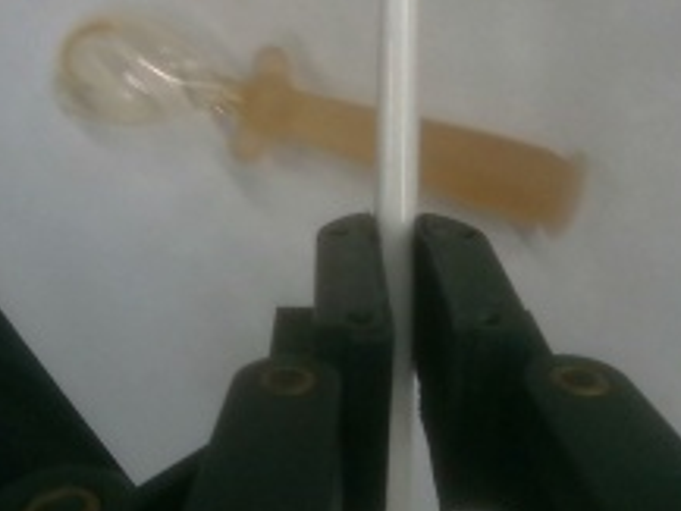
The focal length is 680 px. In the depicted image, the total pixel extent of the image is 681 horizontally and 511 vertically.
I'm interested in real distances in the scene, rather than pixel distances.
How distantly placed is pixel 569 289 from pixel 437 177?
1.80 inches

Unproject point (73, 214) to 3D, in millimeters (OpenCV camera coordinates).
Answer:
(-65, -10, 166)

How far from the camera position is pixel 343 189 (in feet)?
0.55

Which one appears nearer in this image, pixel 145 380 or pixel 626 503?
pixel 626 503

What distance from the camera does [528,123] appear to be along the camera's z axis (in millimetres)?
168

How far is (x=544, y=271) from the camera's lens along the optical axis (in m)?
0.17

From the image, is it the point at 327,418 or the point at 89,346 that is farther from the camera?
the point at 89,346

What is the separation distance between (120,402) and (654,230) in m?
0.14

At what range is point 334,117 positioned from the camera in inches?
6.07

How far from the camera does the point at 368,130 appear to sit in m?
0.15

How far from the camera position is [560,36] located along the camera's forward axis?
0.17 meters

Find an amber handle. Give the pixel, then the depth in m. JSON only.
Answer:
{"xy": [331, 126], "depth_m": 0.154}

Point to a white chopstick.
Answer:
(400,36)

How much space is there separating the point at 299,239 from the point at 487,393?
4.06 inches

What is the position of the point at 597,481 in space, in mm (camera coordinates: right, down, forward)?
(20, 17, 53)

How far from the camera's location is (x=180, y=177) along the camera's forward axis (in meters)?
0.17

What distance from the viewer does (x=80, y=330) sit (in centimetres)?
16.8
